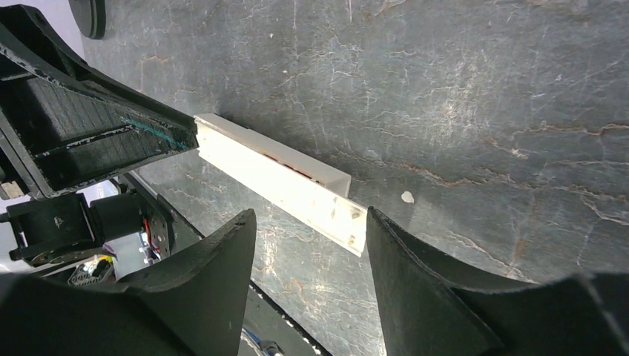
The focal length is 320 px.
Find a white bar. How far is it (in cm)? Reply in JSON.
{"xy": [315, 204], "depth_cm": 17.4}
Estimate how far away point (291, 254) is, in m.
0.252
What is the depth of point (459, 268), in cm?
7.9
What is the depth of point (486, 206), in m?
0.140
